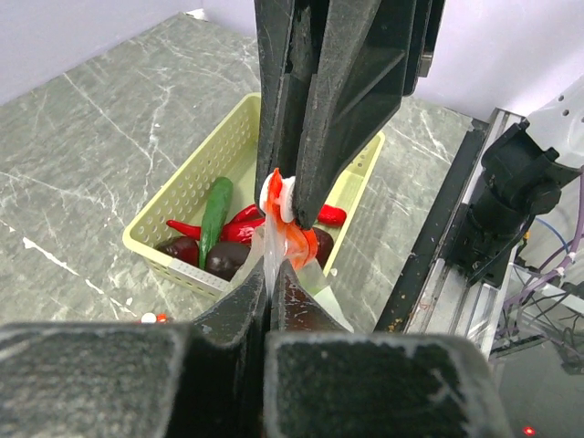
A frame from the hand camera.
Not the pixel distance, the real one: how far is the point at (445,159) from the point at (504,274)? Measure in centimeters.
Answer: 21.7 cm
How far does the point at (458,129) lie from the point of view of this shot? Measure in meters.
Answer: 0.632 m
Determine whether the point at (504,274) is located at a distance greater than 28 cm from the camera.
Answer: yes
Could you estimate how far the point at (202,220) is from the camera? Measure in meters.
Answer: 0.477 m
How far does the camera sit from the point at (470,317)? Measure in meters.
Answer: 0.417 m
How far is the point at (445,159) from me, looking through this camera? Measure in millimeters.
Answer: 583 mm
